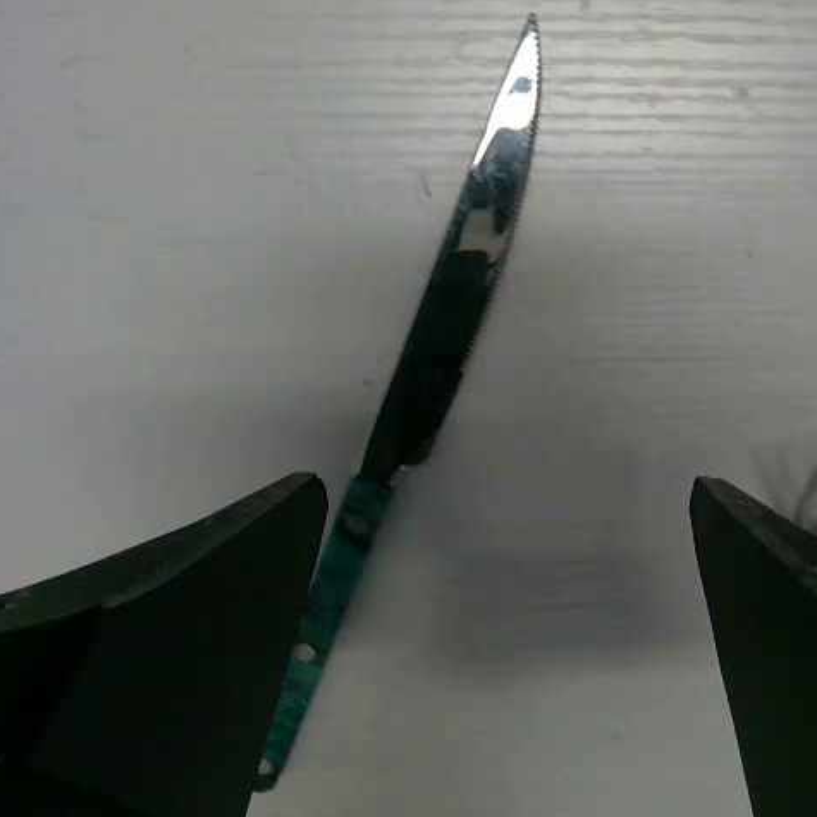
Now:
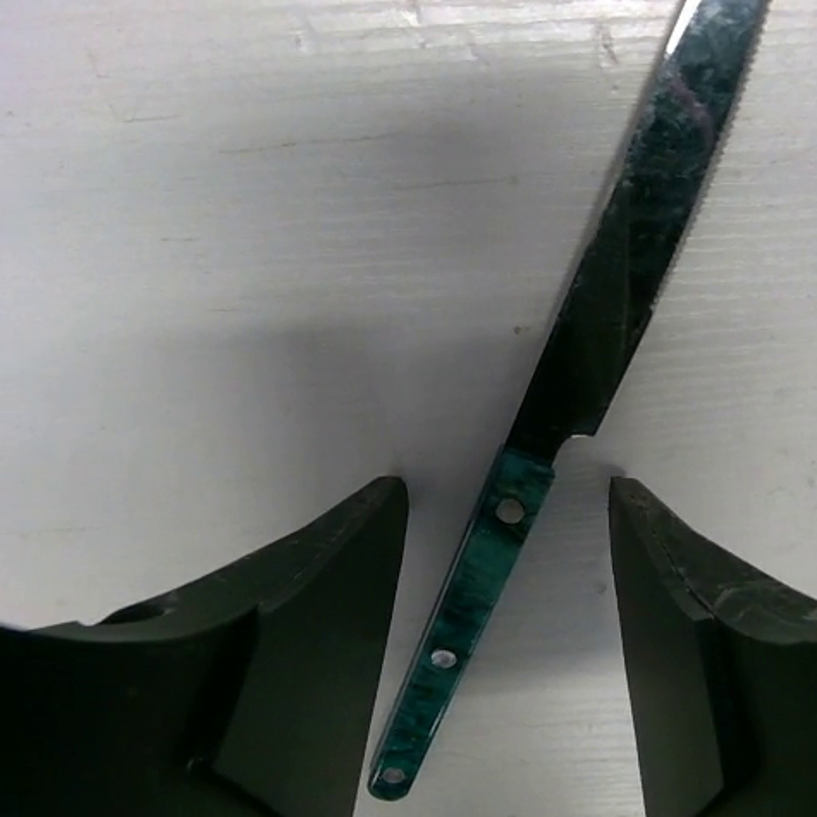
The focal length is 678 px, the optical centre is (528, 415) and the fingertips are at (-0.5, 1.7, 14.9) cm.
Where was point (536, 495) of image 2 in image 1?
[377, 512]
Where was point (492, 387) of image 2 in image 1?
[347, 426]
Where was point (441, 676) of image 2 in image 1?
[303, 670]
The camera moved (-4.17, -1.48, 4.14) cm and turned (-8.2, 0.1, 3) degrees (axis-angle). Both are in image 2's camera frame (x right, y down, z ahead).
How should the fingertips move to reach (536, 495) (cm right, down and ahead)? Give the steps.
Match in image 1: (377, 512)
Lens distortion: small
Corrected for the turn = (377, 512) rotated by (8.2, -0.1, -3) degrees = (380, 422)
Parallax in x = 380 − 536 = -156 px
Pixels from centre = 380 − 528 = -148 px
Depth = (focal length × move right − pixels from centre × move ahead) / parallax = (678 × (-4.17) − (-148) × 4.14) / (-156) = (-2827.26 − (-612.72)) / (-156) = -2214.54 / (-156) = 14.2 cm
Right of the camera = (x − centre x) × depth / focal length = (536 − 528) × 14.2 / 678 = 0.2 cm
Down from the camera = (y − centre y) × depth / focal length = (495 − 415) × 14.2 / 678 = 1.7 cm
From the fingertips = (right, down, depth) − fingertips = (0.2, 1.7, 14.2) − (-0.5, 1.7, 14.9) = (0.7, 0.0, -0.7) cm
Would the fingertips close on that exact spot? yes
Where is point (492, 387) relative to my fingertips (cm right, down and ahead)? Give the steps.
Match in image 1: (347, 426)
Lens distortion: small
Corrected for the turn = (347, 426) rotated by (8.2, -0.1, -3) degrees = (343, 338)
Parallax in x = 343 − 492 = -149 px
Pixels from centre = 343 − 528 = -185 px
Depth = (focal length × move right − pixels from centre × move ahead) / parallax = (678 × (-4.17) − (-185) × 4.14) / (-149) = (-2827.26 − (-765.9)) / (-149) = -2061.36 / (-149) = 13.8 cm
Right of the camera = (x − centre x) × depth / focal length = (492 − 528) × 13.8 / 678 = -0.7 cm
Down from the camera = (y − centre y) × depth / focal length = (387 − 415) × 13.8 / 678 = -0.6 cm
From the fingertips = (right, down, depth) − fingertips = (-0.7, -0.6, 13.8) − (-0.5, 1.7, 14.9) = (-0.2, -2.3, -1.1) cm
Would the fingertips close on that exact spot? no
